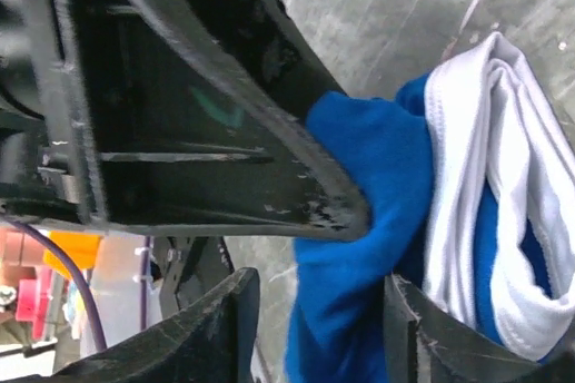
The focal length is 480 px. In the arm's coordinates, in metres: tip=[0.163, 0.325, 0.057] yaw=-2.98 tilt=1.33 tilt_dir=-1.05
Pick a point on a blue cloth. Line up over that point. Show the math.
Blue cloth: pixel (372, 133)
Where the gripper would land: (321, 279)
Offset right in the picture ≈ 0.025 m
Offset up in the picture ≈ 0.040 m
Picture right, in the arm's axes = (cos(yaw), sin(yaw)) = (cos(-2.98), sin(-2.98)) = (-0.987, -0.161)
Picture up, in the arm's axes = (-sin(yaw), cos(yaw)) = (0.161, -0.987)
Move = offset right × picture right + offset up × picture up = 0.025 × (-0.987, -0.161) + 0.040 × (0.161, -0.987) = (-0.018, -0.044) m
New position = tip + move = (0.163, 0.325) + (-0.018, -0.044) = (0.145, 0.281) m
Distance to move = √((-0.018)² + (-0.044)²) = 0.048 m
Lined up before moving (within 0.02 m)? 0.048 ≥ 0.02, so no
